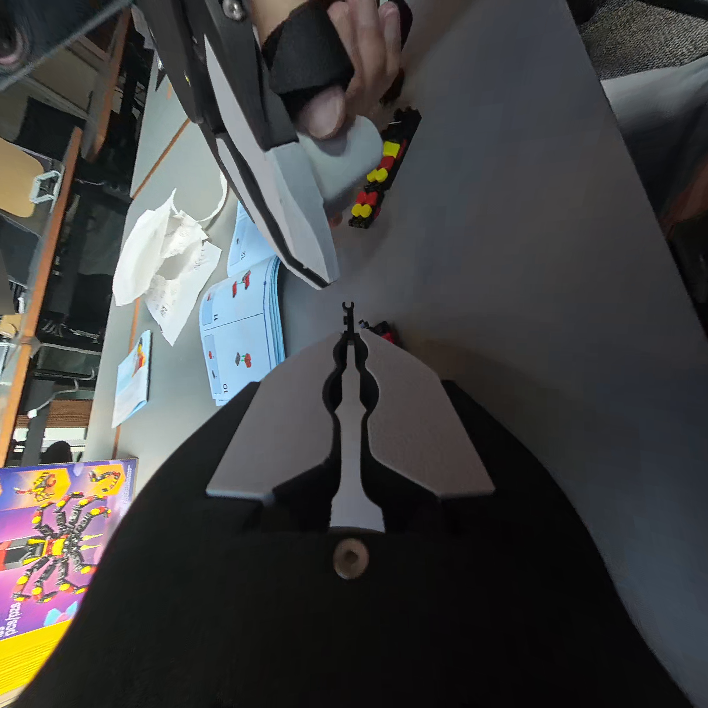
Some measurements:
**distance camera the leaflet at <132, 379>
A: 683mm
B: 264mm
C: 424mm**
C: 424mm

**Guess how far the open instruction booklet at <241, 333> is from the lens.
A: 102mm
B: 157mm
C: 242mm**
C: 242mm

**Length of the straight line joining the leaflet at <132, 379> and the open instruction booklet at <241, 333>?
A: 295mm
B: 1302mm
C: 619mm**
A: 295mm

